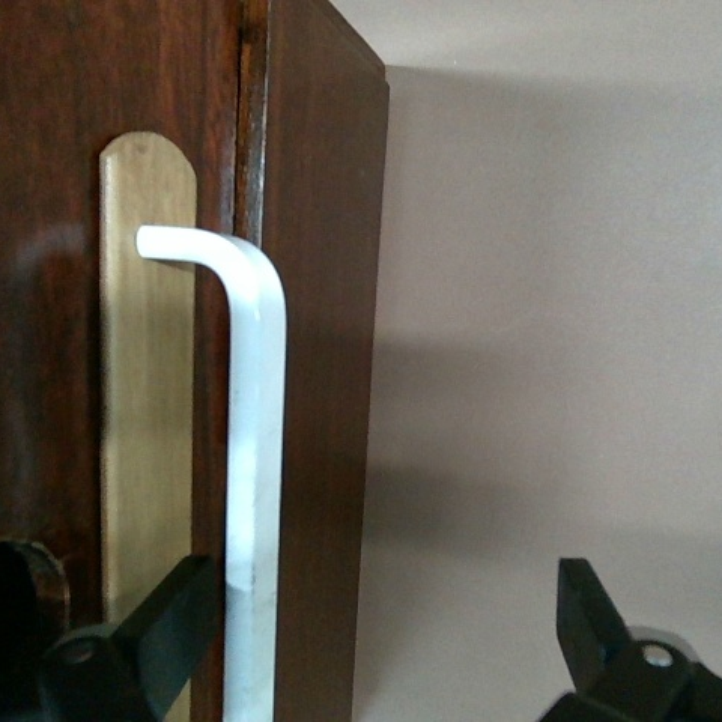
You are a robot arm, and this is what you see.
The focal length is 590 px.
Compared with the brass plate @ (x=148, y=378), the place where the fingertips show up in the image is lower.
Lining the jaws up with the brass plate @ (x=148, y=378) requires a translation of 2.1in left and 2.4in up.
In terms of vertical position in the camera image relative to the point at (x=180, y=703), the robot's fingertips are further up.
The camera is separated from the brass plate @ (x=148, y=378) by 5.4in.
